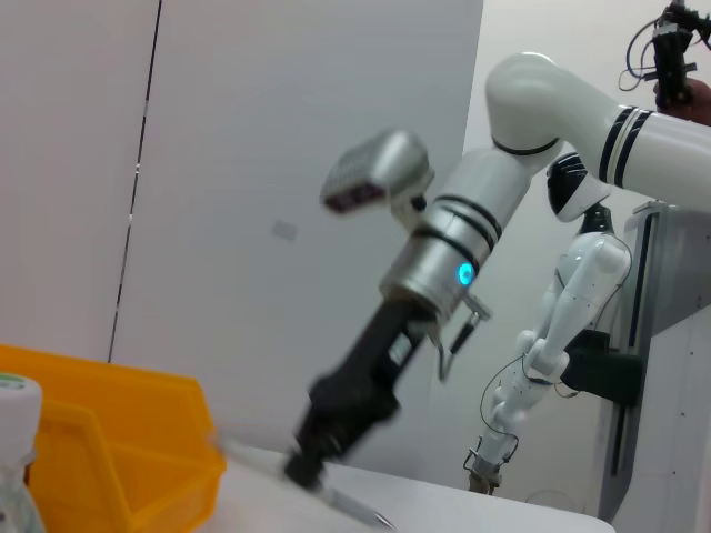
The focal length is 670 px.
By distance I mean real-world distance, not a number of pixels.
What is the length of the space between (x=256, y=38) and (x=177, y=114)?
13.5 centimetres

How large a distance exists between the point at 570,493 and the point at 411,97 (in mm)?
1853

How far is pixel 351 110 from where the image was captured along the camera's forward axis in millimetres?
820

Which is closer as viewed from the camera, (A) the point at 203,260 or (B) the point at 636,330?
(A) the point at 203,260

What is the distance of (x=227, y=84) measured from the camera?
0.836 metres

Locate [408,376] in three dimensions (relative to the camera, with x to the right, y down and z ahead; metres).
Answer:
(0.071, 0.128, 0.804)

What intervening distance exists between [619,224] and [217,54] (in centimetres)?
171.8

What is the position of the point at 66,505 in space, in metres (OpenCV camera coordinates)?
(-0.166, 0.139, 0.402)

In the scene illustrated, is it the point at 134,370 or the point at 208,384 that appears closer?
the point at 134,370

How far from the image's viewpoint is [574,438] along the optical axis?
226.9 cm

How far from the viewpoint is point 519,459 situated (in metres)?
2.293

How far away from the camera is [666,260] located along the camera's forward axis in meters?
1.844

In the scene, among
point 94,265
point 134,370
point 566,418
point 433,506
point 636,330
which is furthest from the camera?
point 566,418

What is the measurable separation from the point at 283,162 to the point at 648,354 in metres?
1.411

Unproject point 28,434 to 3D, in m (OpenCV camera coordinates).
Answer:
(-0.083, 0.043, 0.178)

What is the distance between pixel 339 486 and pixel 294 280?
25.3cm

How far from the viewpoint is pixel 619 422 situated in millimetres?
1922

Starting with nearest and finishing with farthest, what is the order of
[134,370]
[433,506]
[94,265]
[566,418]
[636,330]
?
[134,370]
[433,506]
[94,265]
[636,330]
[566,418]

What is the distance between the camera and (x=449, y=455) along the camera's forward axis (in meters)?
2.338

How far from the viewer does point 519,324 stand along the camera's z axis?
232.1cm

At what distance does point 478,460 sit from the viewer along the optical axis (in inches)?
78.69

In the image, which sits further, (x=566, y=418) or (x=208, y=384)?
(x=566, y=418)

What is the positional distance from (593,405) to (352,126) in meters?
1.771
